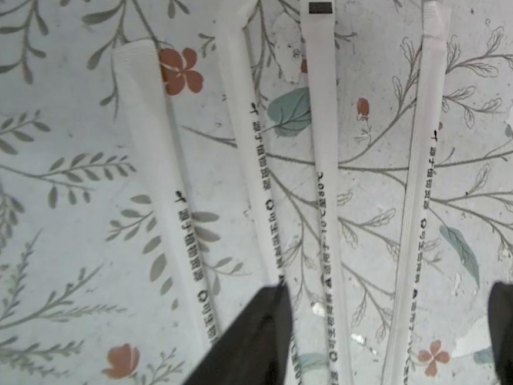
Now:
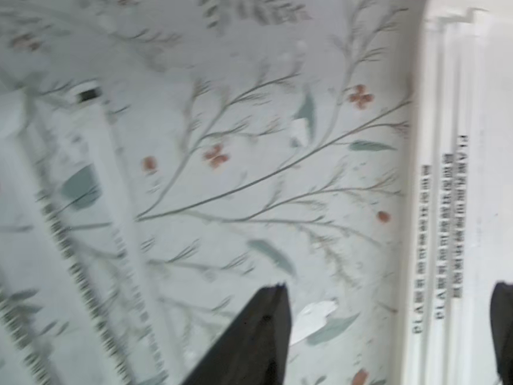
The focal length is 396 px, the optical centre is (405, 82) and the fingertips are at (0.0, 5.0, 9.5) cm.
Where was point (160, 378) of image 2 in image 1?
[326, 356]
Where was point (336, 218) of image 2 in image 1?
out of view
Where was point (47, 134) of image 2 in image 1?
[266, 38]
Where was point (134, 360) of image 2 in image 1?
[299, 327]
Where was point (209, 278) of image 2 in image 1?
[395, 257]
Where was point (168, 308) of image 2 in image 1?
[347, 278]
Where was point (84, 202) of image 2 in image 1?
[288, 129]
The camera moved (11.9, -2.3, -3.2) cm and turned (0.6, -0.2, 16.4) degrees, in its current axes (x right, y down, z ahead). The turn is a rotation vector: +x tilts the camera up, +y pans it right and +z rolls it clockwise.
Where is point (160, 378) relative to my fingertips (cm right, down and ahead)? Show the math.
Same point in image 1: (326, 356)
Lens distortion: small
Without the rotation = (326, 356) rotated by (-0.6, 0.2, -16.4) degrees = (409, 373)
Disparity in x = 409 - 160 = 249 px
Pixels from centre = 409 - 405 = 4 px
Depth = (focal length × move right - pixels from centre × move ahead) / disparity = (396 × 11.9 - 4 × (-3.2)) / 249 = (4712.4 - (-12.8)) / 249 = 4725.2 / 249 = 19.0 cm
Right of the camera ≈ -11.8 cm
Down from the camera ≈ 13.4 cm
Offset = (right, down, depth) - fingertips = (-11.8, 13.4, 19.0) - (0.0, 5.0, 9.5) = (-11.8, 8.4, 9.5) cm
Would closing now pinch that exact spot? no
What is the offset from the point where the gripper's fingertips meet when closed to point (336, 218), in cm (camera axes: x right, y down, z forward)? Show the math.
Same point in image 1: out of view, so can't triangulate
Depth ≈ 22.7 cm
Right of the camera ≈ -3.9 cm
Down from the camera ≈ 7.3 cm
Offset = (right, down, depth) - fingertips = (-3.9, 7.3, 22.7) - (0.0, 5.0, 9.5) = (-3.9, 2.3, 13.2) cm
Would closing now pinch that exact spot? no
